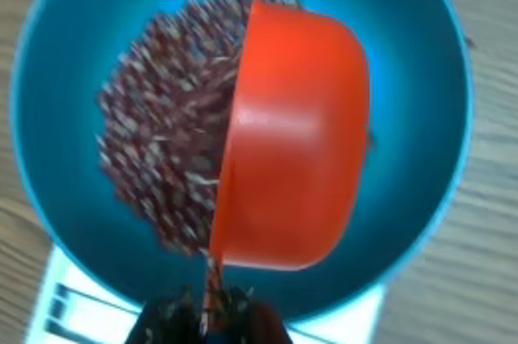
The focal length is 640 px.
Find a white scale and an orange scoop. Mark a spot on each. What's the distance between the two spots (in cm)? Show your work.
White scale: at (84, 319), depth ≈ 30.6 cm
Orange scoop: at (295, 157), depth ≈ 12.8 cm
Difference in the image plane ≈ 12.5 cm
Depth difference = 30.6 - 12.8 = 17.8 cm
Total distance = √(difference in the image plane² + depth difference²) = √(12.5² + 17.8²) = 21.8 cm
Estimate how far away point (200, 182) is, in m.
0.273
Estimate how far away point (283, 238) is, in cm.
13.3
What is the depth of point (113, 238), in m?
0.256
